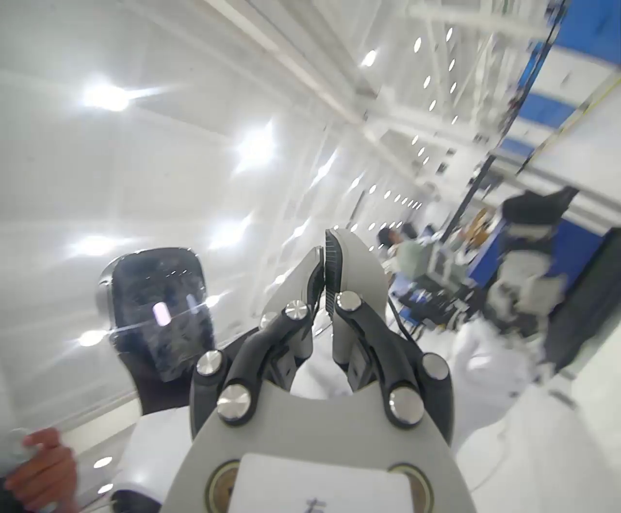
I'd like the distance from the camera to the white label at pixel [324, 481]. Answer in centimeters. 4.3
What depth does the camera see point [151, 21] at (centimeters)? 237.7
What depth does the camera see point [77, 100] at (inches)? 91.5
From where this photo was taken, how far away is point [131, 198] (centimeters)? 307.9
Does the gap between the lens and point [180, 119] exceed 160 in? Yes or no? No
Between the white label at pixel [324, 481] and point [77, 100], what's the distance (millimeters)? 3909
